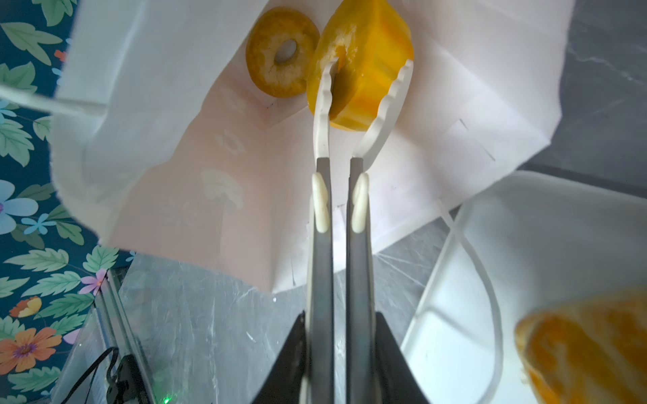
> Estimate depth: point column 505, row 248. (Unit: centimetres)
16.4 cm
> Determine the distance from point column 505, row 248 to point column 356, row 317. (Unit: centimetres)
14.7 cm
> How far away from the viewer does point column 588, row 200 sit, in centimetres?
14.7 cm
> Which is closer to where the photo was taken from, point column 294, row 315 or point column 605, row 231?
point column 605, row 231
